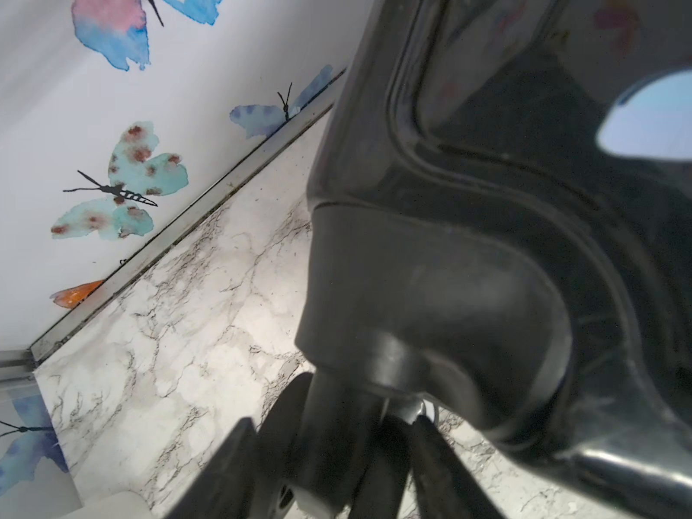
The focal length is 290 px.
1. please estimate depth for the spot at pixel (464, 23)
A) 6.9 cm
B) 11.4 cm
A
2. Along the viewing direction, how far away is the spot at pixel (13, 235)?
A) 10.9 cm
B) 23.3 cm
B
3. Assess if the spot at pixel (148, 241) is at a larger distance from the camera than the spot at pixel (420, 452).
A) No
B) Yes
B
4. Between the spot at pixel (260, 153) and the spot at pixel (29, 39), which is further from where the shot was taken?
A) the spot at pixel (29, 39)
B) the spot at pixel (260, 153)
B
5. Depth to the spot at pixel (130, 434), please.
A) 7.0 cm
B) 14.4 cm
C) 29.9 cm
C
